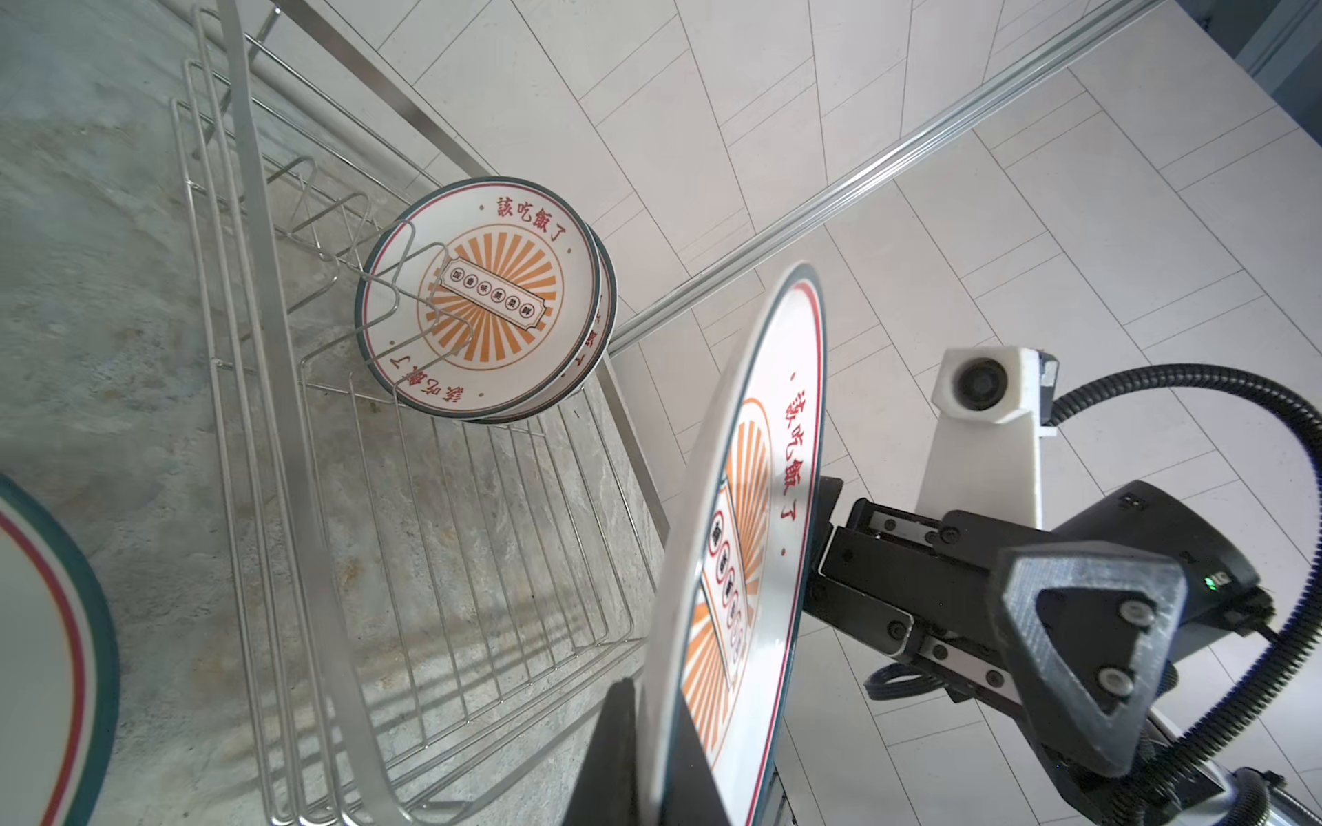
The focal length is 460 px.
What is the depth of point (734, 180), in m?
0.703
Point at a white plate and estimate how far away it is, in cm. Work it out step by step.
Location: (484, 325)
Edge pixels: (398, 391), (563, 201)
Size in the image = √((563 - 398)² + (391 - 201)²) = 252 px
True size ≈ 17.7 cm
Depth = focal length × true size / size in the image = 460 × 17.7 / 252 = 32.3 cm
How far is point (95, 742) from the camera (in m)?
0.142
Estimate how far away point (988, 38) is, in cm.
63.2
